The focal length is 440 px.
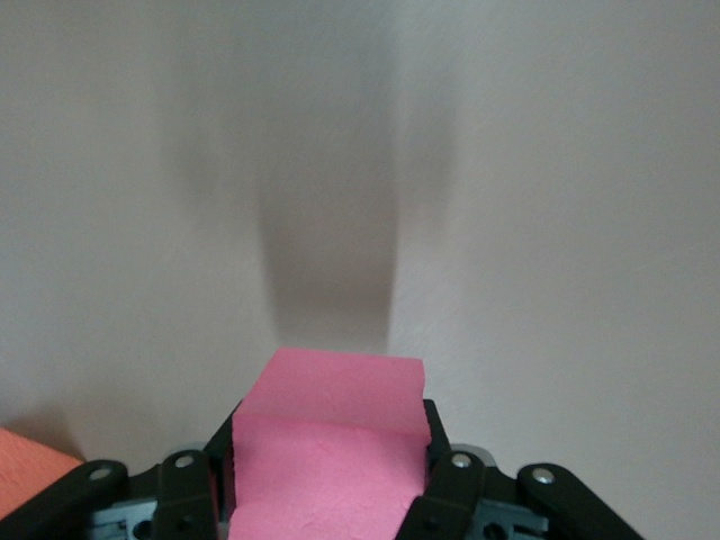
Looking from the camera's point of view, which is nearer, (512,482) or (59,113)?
(512,482)

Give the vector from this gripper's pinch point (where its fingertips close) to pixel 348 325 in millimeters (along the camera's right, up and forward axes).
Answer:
(2, 34, 80)

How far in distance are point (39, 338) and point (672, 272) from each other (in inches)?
14.02

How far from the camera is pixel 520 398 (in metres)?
0.253

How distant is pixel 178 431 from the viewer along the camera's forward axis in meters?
0.264

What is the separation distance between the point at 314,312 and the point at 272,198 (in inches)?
2.58

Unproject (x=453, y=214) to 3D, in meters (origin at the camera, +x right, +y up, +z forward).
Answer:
(0.047, 0.031, 0.227)

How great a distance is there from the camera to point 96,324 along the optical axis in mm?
247

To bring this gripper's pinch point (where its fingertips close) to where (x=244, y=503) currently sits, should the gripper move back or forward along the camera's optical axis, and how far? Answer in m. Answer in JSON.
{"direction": "back", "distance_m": 0.038}

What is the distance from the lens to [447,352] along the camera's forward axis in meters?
0.247

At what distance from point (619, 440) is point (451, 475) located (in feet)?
0.675

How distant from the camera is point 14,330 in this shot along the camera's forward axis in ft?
0.818

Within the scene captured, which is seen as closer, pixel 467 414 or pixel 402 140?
pixel 402 140

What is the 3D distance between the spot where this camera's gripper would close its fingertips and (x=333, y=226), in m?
0.110

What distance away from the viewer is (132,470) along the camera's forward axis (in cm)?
27.2

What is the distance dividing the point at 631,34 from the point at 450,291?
0.150m

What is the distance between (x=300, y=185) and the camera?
0.225 meters

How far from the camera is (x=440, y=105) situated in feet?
0.701

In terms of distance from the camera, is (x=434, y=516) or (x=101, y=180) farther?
(x=101, y=180)

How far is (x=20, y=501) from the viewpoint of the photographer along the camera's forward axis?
237 mm

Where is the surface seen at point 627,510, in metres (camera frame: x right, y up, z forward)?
(0.166, -0.148, 0.271)

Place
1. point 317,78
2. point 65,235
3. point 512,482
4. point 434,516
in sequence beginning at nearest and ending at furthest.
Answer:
1. point 434,516
2. point 512,482
3. point 317,78
4. point 65,235

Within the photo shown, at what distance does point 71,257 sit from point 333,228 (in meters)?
0.145

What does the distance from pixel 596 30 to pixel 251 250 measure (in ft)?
0.659

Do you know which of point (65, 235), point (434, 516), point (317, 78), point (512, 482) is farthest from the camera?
point (65, 235)

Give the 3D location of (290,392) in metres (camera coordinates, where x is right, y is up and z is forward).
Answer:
(-0.023, -0.037, 0.138)

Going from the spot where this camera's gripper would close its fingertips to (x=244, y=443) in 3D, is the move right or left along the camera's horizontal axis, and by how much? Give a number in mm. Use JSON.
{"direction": "left", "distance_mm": 24}
